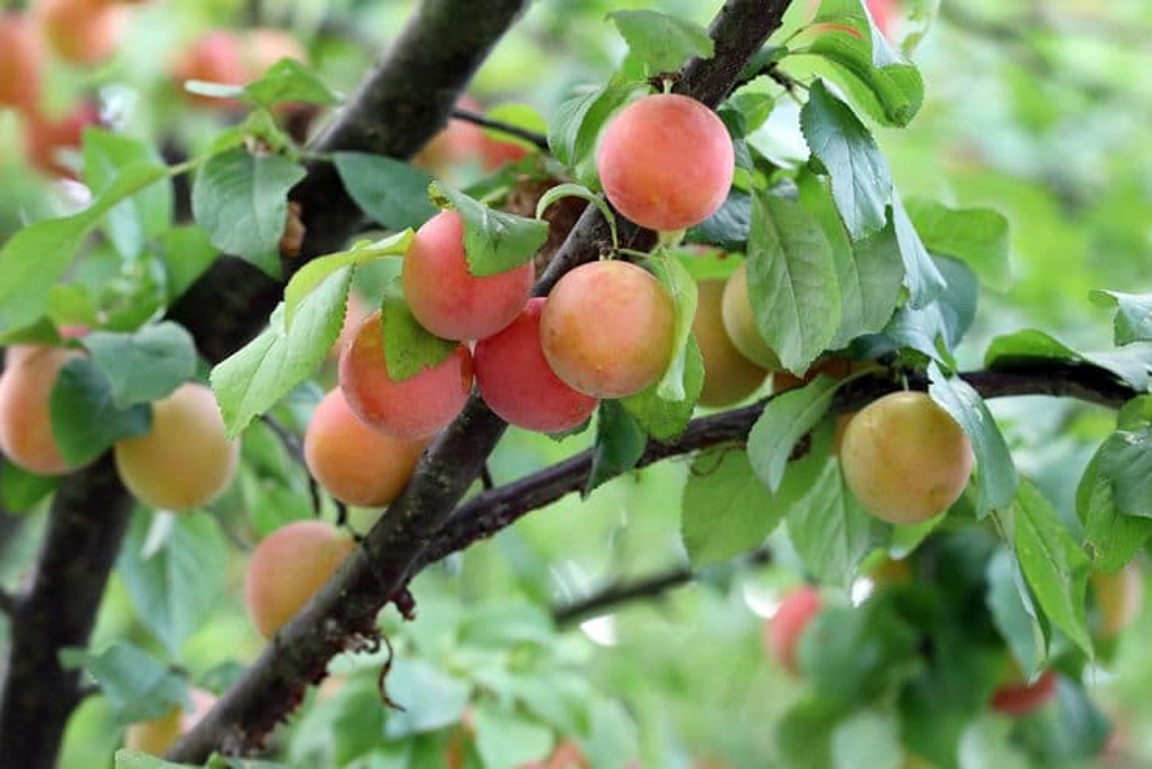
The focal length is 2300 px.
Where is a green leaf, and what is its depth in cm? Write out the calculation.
Pixel: (791, 282)
Edges: (776, 196), (805, 369)
Apparent size = √((805 − 776)² + (369 − 196)²) = 175 px
Actual size ≈ 4.5 cm
Depth = focal length × actual size / apparent size = 2300 × 4.5 / 175 = 59.1 cm
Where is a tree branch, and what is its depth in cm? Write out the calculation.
Pixel: (732, 430)
Edges: (433, 542), (1137, 393)
Apparent size = √((1137 − 433)² + (542 − 393)²) = 720 px
Actual size ≈ 20.3 cm
Depth = focal length × actual size / apparent size = 2300 × 20.3 / 720 = 64.8 cm
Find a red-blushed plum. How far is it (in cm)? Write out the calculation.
Pixel: (667, 162)
Edges: (603, 137), (730, 186)
Apparent size = √((730 − 603)² + (186 − 137)²) = 136 px
Actual size ≈ 3.3 cm
Depth = focal length × actual size / apparent size = 2300 × 3.3 / 136 = 55.8 cm
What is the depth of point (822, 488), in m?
0.696
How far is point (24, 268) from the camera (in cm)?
70.9
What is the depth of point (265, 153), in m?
0.731
